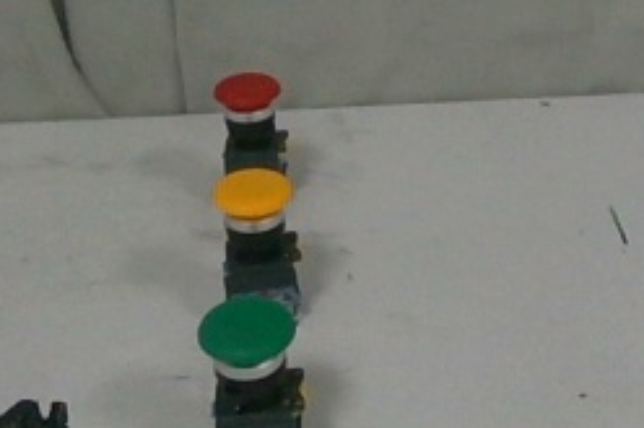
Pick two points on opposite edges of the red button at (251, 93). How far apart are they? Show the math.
Physical size ≈ 3.7 cm
Edge pixels: (214, 93), (279, 93)
Size in the image = 279 − 214 = 65 px
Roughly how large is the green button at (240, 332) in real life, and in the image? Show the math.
Physical size ≈ 3.8 cm
Edge pixels: (198, 332), (294, 332)
Size in the image = 294 − 198 = 96 px
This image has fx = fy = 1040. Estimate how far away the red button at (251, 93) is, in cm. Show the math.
Depth = focal length × physical size ÷ size in the image = 1040 × 3.7 ÷ 65 = 59.2 cm
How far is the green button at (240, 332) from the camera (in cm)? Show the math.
Depth = focal length × physical size ÷ size in the image = 1040 × 3.8 ÷ 96 = 41.2 cm
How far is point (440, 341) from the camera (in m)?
0.514
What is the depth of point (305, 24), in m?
0.679
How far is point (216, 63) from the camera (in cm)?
69.4
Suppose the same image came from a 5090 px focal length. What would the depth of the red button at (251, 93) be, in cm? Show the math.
Depth = focal length × physical size ÷ size in the image = 5090 × 3.7 ÷ 65 = 289.7 cm
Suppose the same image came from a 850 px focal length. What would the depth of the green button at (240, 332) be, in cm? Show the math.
Depth = focal length × physical size ÷ size in the image = 850 × 3.8 ÷ 96 = 33.6 cm
